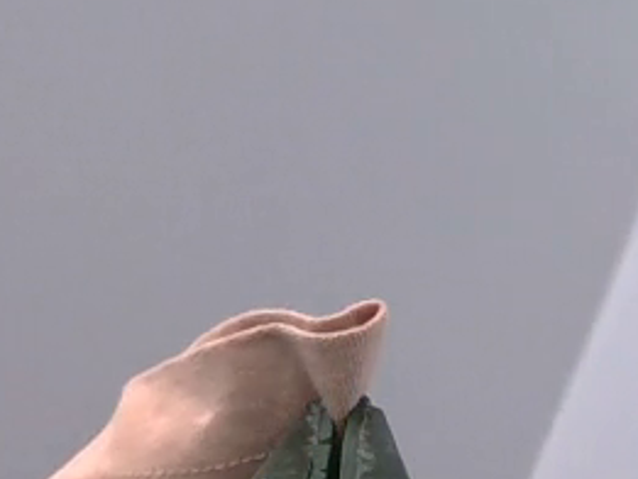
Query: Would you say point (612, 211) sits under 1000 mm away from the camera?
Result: yep
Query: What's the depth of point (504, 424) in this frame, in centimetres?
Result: 75.4 cm
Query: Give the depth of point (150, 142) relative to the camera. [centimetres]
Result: 69.4 cm
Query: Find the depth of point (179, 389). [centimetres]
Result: 15.1 cm
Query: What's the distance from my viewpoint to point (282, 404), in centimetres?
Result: 14.7 cm
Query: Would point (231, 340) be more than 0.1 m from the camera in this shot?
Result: yep
